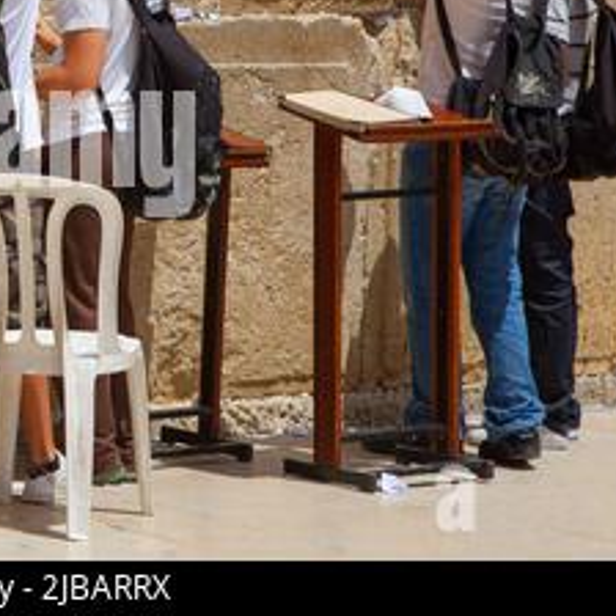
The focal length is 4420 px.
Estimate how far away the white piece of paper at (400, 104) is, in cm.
1218.2
